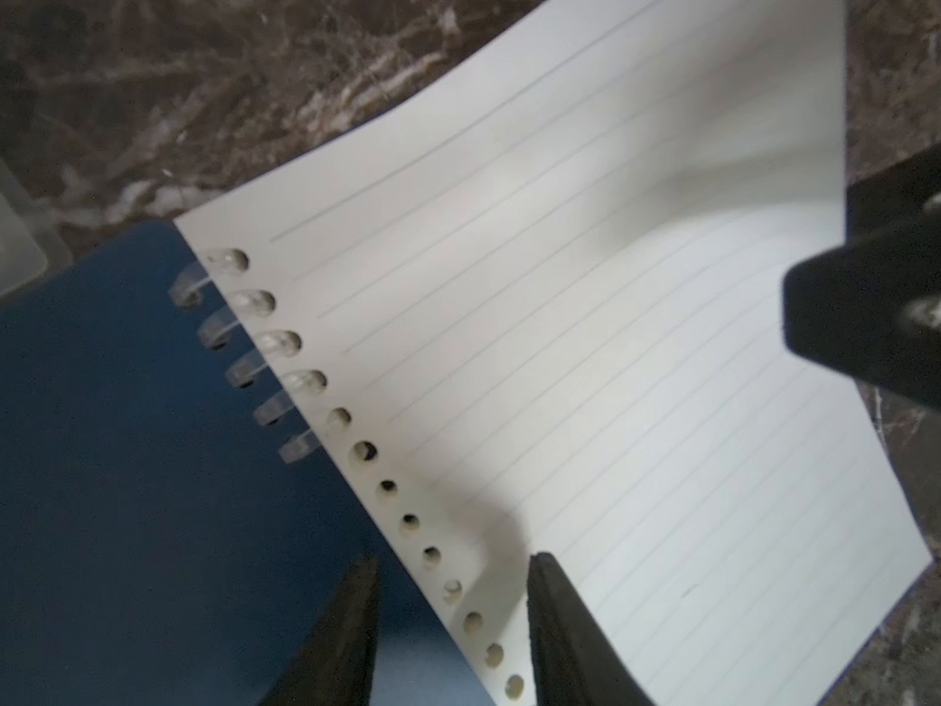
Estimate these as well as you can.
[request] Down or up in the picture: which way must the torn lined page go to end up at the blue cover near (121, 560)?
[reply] Down
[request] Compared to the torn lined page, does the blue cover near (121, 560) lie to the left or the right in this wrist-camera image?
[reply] Left
